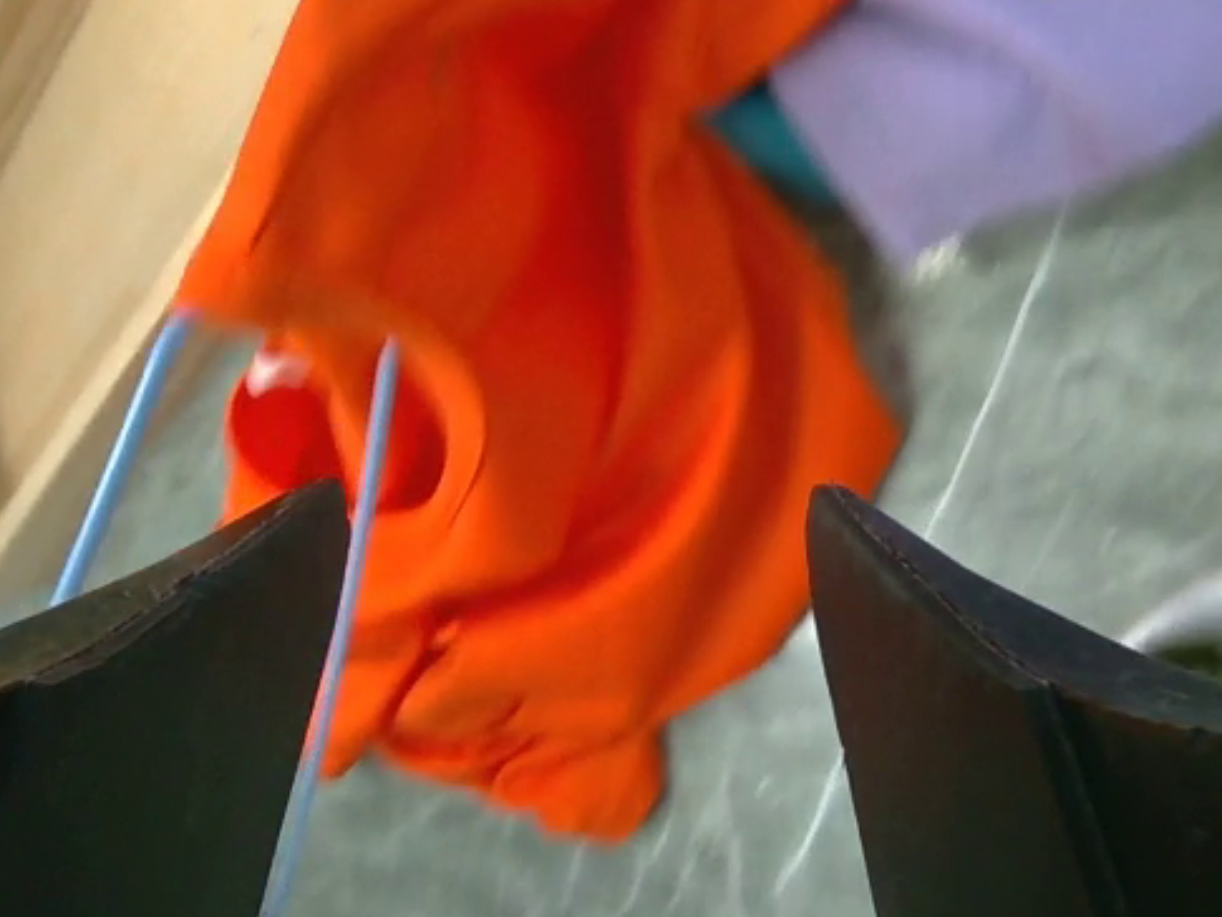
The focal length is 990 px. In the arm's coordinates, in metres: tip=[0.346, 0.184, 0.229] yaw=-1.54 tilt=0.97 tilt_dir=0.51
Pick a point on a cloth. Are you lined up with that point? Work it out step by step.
Cloth: pixel (482, 175)
Where the gripper would land if it went straight down: (964, 410)
Gap right in the image ≈ -0.066 m
Gap up in the image ≈ 0.062 m
Image right, in the arm's axes = (cos(yaw), sin(yaw)) = (cos(-1.54), sin(-1.54)) = (0.031, -1.000)
Image up, in the arm's axes = (-sin(yaw), cos(yaw)) = (1.000, 0.031)
Move = gap right × image right + gap up × image up = -0.066 × (0.031, -1.000) + 0.062 × (1.000, 0.031) = (0.060, 0.068) m
Target = tip + move = (0.346, 0.184) + (0.060, 0.068) = (0.406, 0.252) m
Length of the move = √(0.060² + 0.068²) = 0.091 m
Lined up (within 0.02 m)? 0.091 ≥ 0.02, so no
